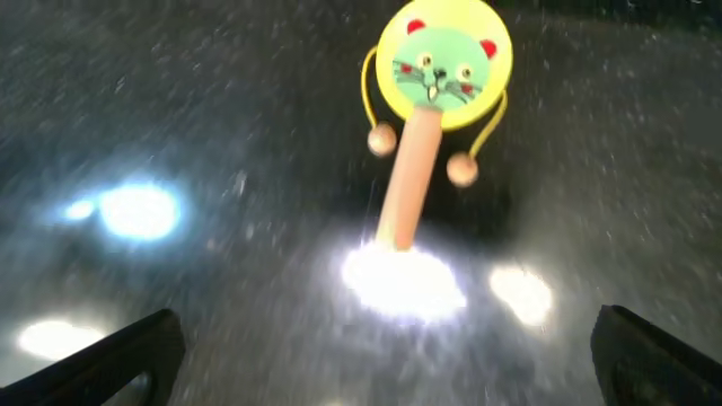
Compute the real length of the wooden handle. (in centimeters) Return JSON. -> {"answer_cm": 5}
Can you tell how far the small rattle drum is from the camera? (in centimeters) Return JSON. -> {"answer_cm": 13}
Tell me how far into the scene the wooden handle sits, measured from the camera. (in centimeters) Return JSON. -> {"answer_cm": 14}
